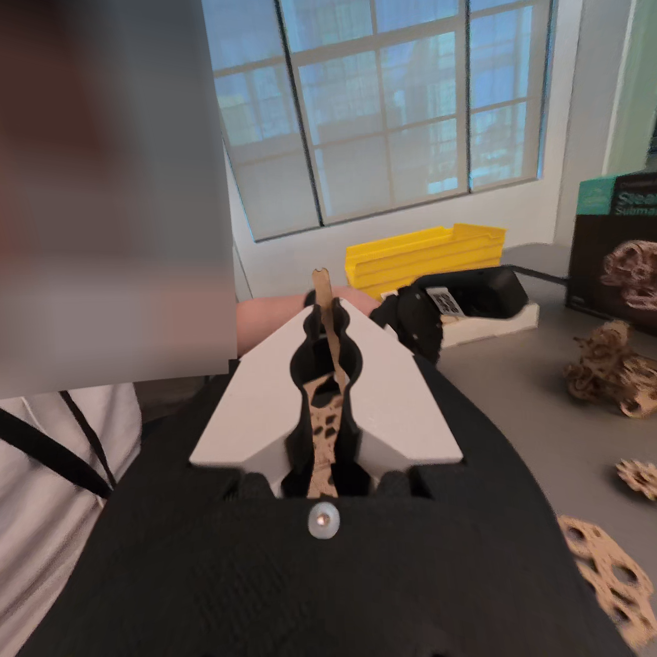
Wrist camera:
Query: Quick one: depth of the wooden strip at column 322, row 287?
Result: About 5.6in.
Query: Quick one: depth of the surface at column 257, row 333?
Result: About 16.5in.
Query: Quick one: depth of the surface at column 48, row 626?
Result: About 1.7in.
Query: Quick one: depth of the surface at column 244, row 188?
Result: About 103.8in.
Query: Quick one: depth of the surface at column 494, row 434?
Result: About 2.8in.
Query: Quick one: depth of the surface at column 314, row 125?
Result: About 98.5in.
